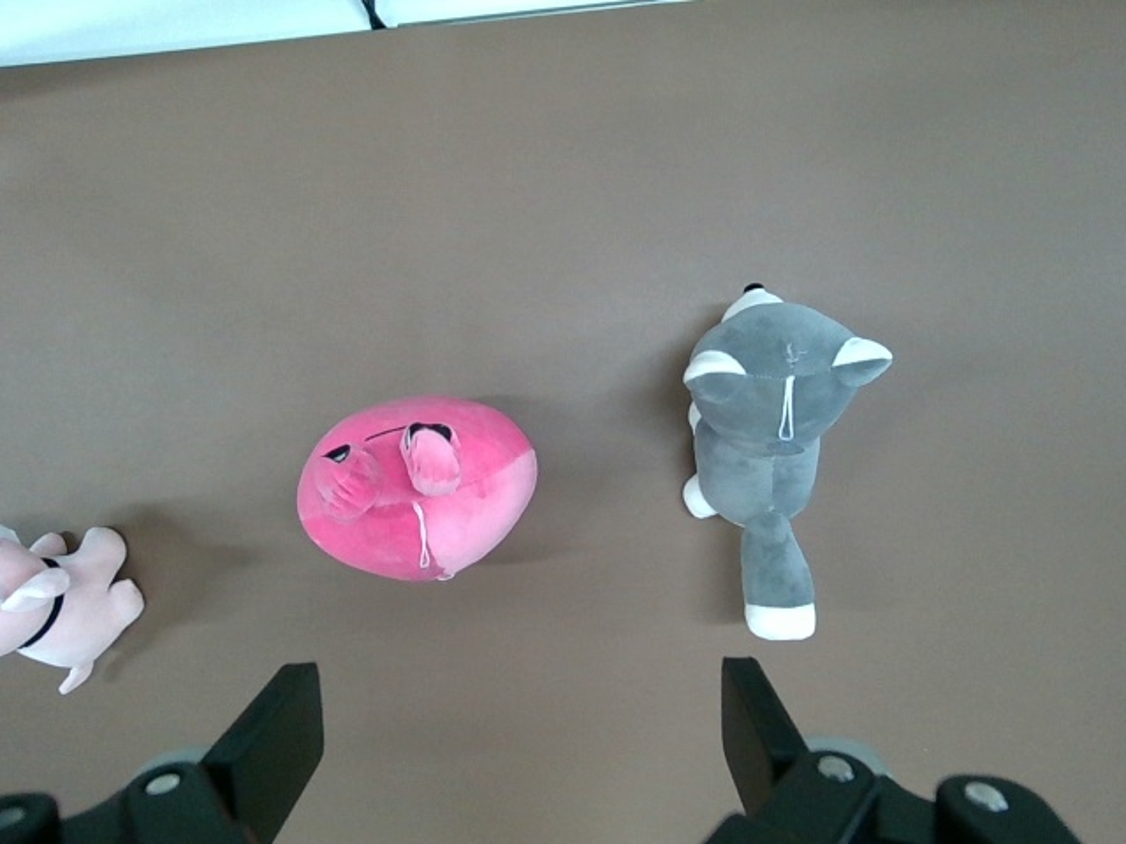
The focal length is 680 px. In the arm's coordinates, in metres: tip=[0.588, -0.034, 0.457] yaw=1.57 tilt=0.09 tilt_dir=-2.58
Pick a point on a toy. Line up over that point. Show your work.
Toy: pixel (419, 482)
Where the gripper would land: (576, 471)
Gap right in the image ≈ -0.098 m
Gap up in the image ≈ 0.012 m
Image right, in the arm's axes = (cos(yaw), sin(yaw)) = (cos(1.57), sin(1.57)) = (0.001, 1.000)
Image up, in the arm's axes = (-sin(yaw), cos(yaw)) = (-1.000, 0.001)
Move = gap right · image right + gap up · image up = -0.098 · (0.001, 1.000) + 0.012 · (-1.000, 0.001) = (-0.012, -0.098) m
New position = tip + move = (0.588, -0.034) + (-0.012, -0.098) = (0.576, -0.132) m
Length of the move = √((-0.012)² + (-0.098)²) = 0.099 m
Lined up before the move (within 0.02 m)? 0.099 ≥ 0.02, so no
